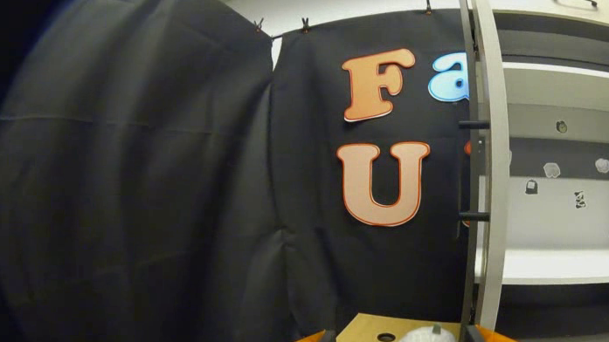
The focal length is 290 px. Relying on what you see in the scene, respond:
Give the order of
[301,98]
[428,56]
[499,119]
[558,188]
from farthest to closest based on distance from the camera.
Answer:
[301,98] → [428,56] → [558,188] → [499,119]

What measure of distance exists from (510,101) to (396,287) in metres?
0.871

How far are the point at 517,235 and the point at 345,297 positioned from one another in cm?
76.2

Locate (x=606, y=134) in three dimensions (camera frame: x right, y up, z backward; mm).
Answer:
(849, 176, -453)

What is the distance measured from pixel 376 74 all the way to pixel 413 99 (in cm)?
22.1

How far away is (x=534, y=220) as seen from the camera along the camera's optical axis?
0.579m

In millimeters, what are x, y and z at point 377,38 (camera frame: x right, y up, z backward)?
(273, 701, -1135)

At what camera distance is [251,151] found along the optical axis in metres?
1.202

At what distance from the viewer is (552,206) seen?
55.0 cm

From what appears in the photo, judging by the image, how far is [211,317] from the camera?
86.4 centimetres

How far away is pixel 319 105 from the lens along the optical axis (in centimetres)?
123.2

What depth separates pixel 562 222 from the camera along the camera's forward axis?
1.726 feet

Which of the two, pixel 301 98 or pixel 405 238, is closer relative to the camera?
pixel 405 238

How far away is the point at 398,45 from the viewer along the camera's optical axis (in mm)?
1062

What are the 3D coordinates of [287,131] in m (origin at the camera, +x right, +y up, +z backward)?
(-0.083, 0.207, -1.291)

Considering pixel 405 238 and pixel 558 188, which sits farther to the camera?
pixel 405 238

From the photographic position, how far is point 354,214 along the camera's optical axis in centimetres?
106.6

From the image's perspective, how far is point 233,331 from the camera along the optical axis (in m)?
0.907

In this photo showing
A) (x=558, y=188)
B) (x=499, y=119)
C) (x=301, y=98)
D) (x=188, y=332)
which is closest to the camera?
(x=499, y=119)

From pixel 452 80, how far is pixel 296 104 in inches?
27.22

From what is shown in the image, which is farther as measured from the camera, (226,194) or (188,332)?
(226,194)

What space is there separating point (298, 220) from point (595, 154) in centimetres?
115.6

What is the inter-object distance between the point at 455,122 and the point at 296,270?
946 mm
